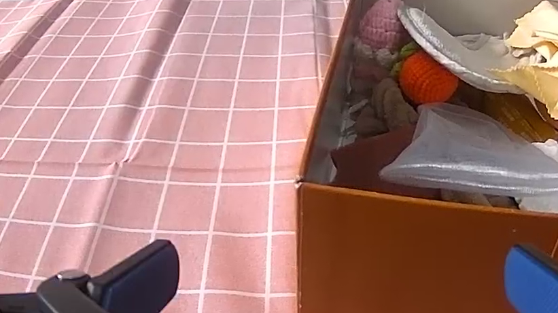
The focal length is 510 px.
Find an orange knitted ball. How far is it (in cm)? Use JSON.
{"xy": [427, 79], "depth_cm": 35.3}
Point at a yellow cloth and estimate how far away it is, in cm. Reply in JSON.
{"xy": [556, 62], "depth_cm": 33.7}
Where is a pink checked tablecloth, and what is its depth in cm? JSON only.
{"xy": [115, 103], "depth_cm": 42.3}
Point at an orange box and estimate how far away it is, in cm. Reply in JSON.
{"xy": [489, 266], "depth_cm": 21.4}
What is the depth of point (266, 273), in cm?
29.7
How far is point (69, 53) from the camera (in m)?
0.49
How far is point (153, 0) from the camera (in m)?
0.60
